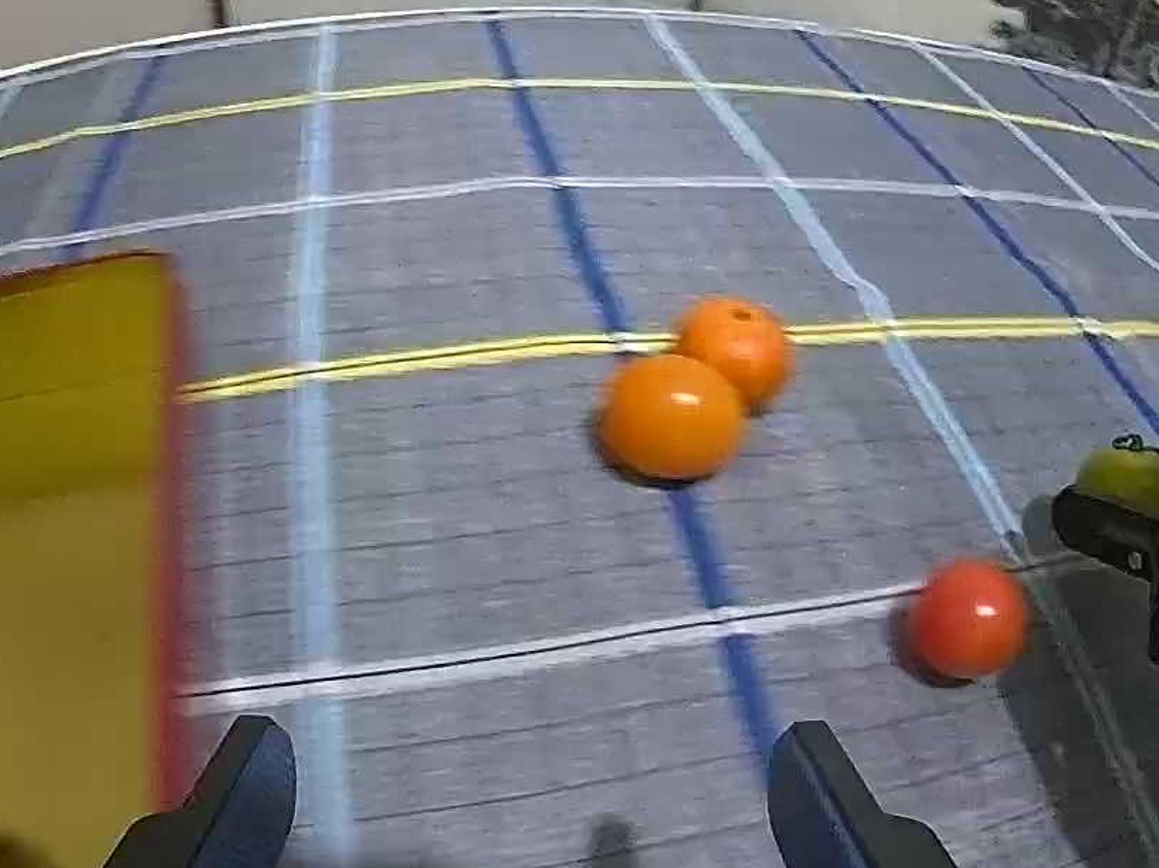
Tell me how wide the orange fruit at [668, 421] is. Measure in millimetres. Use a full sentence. The span of the orange fruit at [668, 421] from edge to edge is 39 mm.
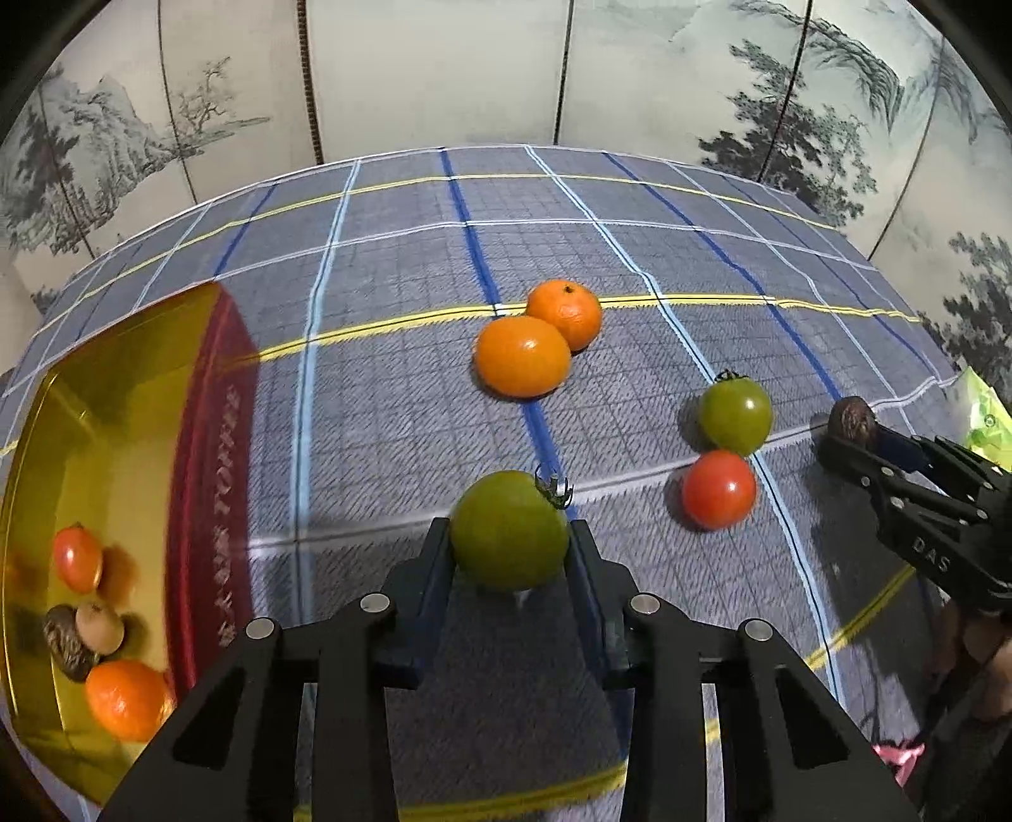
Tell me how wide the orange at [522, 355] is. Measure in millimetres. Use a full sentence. The span of the orange at [522, 355] from edge to edge is 40 mm.
